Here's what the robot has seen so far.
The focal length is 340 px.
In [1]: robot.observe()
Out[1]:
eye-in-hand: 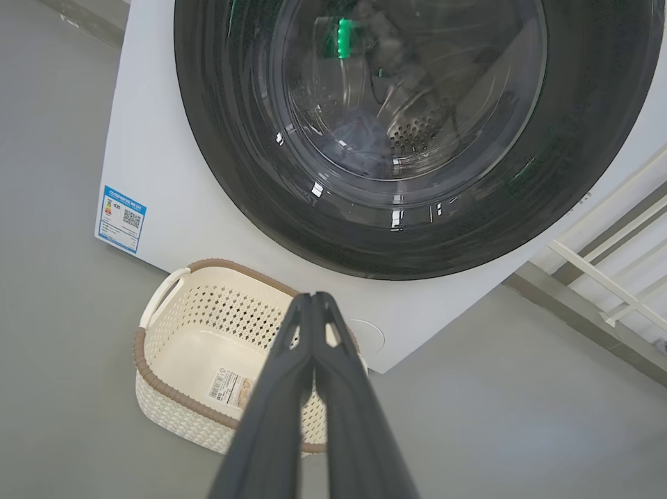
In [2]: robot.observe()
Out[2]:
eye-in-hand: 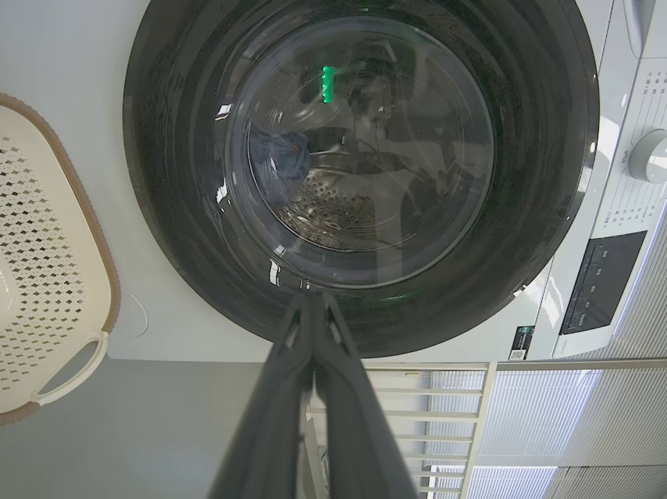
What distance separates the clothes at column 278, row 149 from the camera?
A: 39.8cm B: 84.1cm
A
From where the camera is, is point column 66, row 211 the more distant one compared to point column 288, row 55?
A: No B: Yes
B
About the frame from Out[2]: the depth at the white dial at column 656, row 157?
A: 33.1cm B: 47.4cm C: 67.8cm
A
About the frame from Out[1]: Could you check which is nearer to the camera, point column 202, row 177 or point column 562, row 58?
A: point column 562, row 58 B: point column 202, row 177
A
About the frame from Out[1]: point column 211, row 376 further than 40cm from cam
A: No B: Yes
B
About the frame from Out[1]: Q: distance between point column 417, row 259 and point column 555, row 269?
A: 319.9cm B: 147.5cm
B
